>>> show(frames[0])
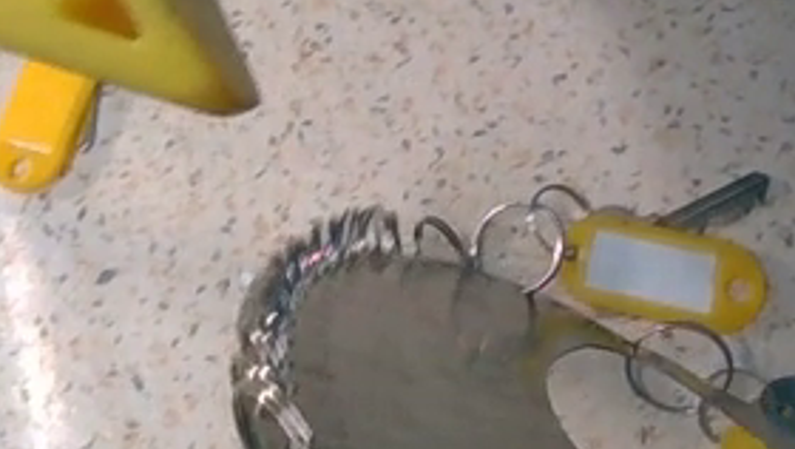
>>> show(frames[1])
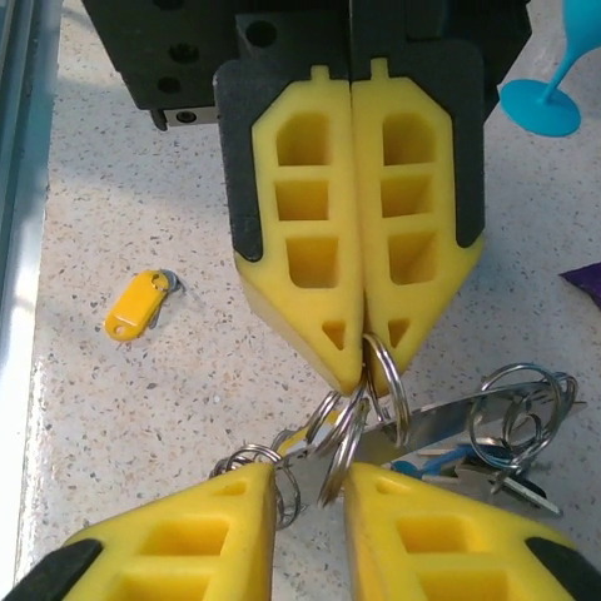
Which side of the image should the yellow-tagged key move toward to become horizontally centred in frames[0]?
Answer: left
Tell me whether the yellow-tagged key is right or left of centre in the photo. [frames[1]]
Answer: left
